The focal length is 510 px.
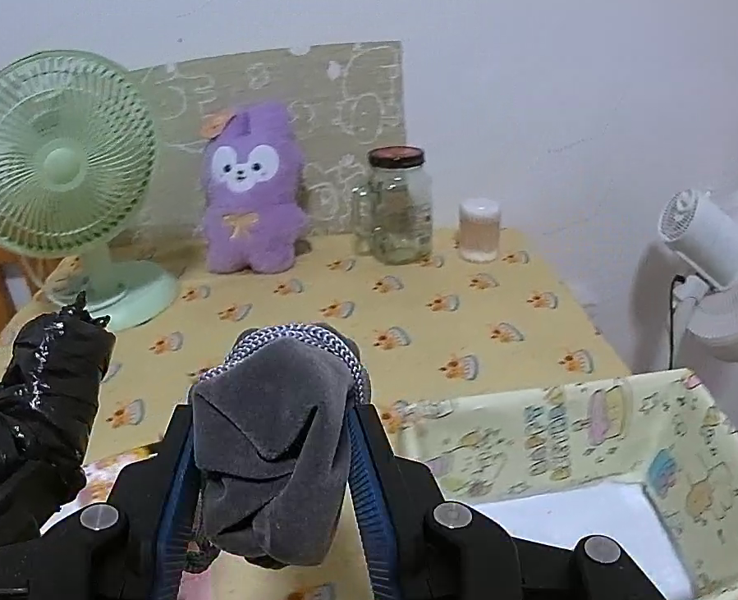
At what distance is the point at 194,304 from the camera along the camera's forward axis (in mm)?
579

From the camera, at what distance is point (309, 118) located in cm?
67.0

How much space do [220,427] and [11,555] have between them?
0.048 meters

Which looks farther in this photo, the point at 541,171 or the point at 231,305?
the point at 541,171

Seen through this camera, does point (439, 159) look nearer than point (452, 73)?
No

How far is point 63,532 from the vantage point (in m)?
0.065

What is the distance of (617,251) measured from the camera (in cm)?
81.1

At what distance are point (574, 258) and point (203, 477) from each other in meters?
0.814

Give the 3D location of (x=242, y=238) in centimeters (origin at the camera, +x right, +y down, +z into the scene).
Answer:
(-15.8, -7.8, 61.9)

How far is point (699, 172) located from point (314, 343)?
3.032 ft

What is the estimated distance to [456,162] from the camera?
0.719 meters

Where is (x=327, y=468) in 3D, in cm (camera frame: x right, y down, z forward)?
(-0.7, 3.4, 9.7)

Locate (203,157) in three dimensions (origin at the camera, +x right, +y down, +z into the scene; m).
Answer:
(-0.220, -0.196, 0.644)

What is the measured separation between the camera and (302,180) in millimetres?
710

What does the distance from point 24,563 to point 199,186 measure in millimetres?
698

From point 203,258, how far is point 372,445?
2.105 feet

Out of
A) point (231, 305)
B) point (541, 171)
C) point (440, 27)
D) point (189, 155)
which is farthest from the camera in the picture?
point (541, 171)

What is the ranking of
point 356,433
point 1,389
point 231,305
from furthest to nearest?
point 231,305
point 1,389
point 356,433

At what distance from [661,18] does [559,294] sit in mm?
509

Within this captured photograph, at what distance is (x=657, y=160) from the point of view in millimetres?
737

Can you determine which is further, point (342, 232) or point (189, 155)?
point (342, 232)

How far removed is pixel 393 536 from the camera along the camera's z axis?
0.247 ft

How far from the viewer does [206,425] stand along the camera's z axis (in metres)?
0.095
